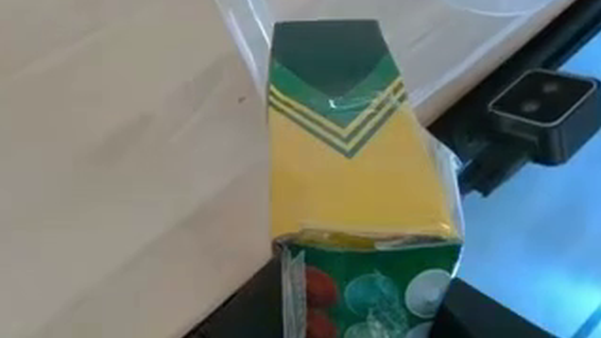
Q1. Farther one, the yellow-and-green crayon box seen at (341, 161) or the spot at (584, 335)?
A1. The spot at (584, 335).

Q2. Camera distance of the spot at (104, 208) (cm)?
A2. 24.0 cm.

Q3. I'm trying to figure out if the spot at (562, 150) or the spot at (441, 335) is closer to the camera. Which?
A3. The spot at (441, 335).

